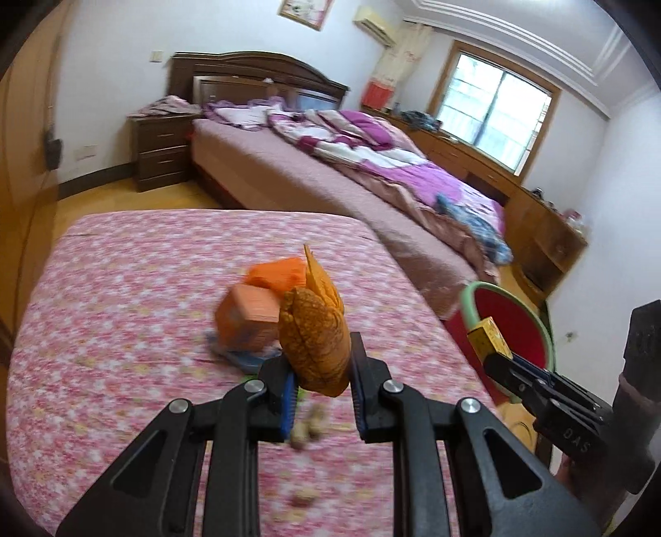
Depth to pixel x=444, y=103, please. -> 2726 millimeters
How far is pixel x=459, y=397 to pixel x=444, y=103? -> 3859 millimeters
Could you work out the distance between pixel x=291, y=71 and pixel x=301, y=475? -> 2714 millimeters
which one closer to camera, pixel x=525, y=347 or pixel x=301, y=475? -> pixel x=301, y=475
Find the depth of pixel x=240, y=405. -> 67 millimeters
